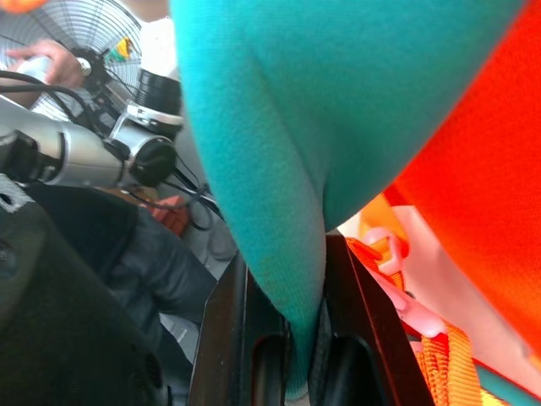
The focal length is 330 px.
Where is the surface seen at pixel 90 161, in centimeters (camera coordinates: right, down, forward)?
(-17.5, -4.2, 33.2)

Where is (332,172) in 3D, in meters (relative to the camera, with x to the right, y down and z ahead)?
(0.014, -0.006, 0.069)

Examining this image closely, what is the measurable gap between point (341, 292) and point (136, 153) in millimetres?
341

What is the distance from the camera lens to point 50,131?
30.4 cm

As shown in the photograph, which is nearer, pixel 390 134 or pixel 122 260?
pixel 390 134

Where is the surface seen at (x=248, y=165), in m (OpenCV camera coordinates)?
(-0.003, -0.006, 0.056)

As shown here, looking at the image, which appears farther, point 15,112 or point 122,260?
point 122,260

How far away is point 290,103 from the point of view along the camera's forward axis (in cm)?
6.1

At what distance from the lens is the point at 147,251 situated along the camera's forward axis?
2.095 feet

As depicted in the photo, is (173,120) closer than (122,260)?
Yes

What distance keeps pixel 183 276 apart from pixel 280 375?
670mm

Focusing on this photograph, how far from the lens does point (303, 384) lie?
70mm

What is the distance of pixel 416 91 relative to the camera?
0.203 feet

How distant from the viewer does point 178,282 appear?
2.254 feet

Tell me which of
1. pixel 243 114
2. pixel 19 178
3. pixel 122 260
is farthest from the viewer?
pixel 122 260

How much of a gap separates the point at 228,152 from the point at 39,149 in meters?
0.308

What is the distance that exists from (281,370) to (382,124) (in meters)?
0.050

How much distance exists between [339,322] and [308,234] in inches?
0.66

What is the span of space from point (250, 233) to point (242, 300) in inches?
0.54

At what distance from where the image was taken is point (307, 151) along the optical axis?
0.208ft

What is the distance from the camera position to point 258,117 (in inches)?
2.19

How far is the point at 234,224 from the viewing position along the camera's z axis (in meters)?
0.060

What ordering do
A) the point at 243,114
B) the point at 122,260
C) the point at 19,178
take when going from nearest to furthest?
the point at 243,114, the point at 19,178, the point at 122,260
